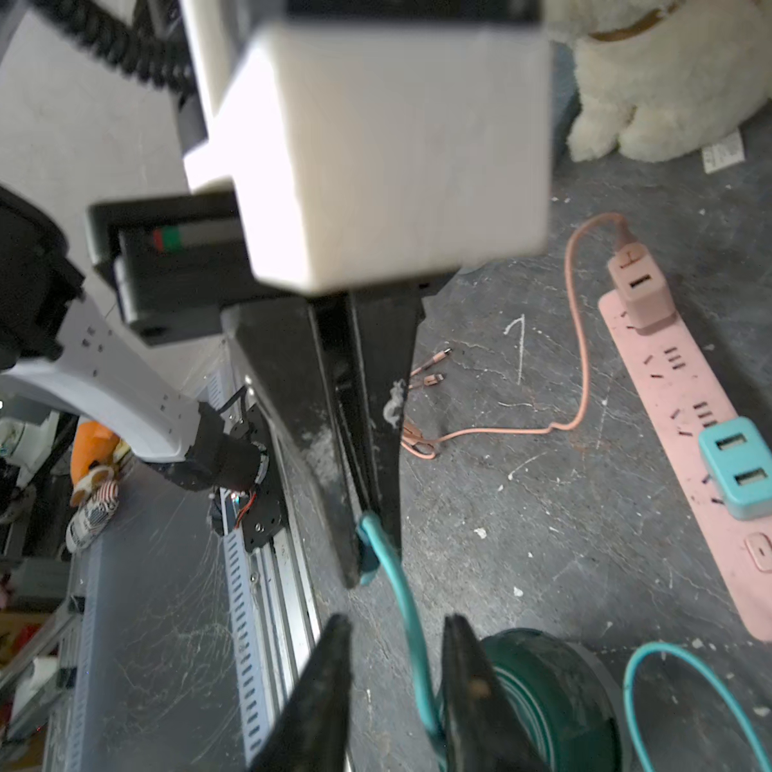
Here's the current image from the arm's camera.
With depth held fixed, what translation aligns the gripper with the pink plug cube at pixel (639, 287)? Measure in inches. 6.1 right, 0.6 up
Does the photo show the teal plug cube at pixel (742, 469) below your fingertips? no
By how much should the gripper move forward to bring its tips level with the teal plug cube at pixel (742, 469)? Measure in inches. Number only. 4.6
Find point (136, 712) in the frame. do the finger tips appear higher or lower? higher
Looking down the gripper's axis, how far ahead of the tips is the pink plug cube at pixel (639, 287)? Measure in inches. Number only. 8.8
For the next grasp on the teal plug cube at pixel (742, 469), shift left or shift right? right
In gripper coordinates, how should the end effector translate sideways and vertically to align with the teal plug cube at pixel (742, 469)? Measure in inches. 6.8 right, 1.8 down
